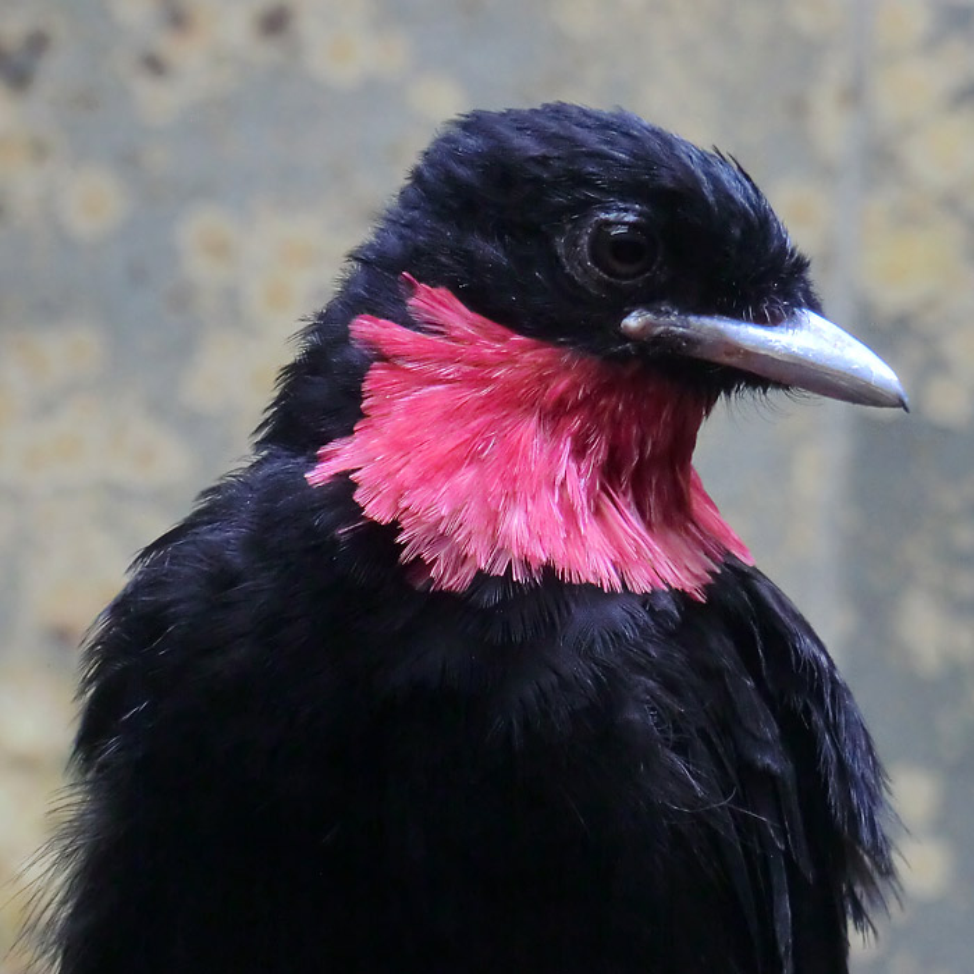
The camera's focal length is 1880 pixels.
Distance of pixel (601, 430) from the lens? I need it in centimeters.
22.2 centimeters, roughly.
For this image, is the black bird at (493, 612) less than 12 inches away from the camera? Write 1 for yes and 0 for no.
1
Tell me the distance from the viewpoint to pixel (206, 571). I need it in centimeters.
22.4 centimeters.
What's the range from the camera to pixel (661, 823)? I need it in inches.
It's roughly 8.2 inches from the lens.
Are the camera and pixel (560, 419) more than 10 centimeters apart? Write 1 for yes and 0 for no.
1
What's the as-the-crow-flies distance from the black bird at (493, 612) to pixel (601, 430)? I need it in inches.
About 1.1 inches apart.
